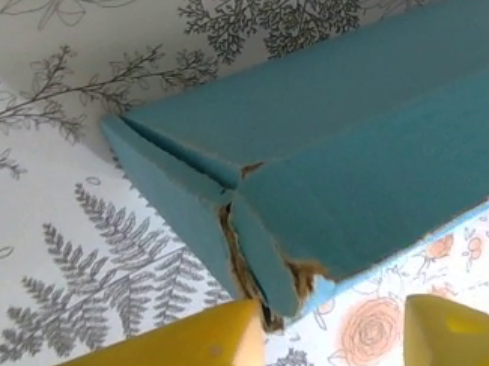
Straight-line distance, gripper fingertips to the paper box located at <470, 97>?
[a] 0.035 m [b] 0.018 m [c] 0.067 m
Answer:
c
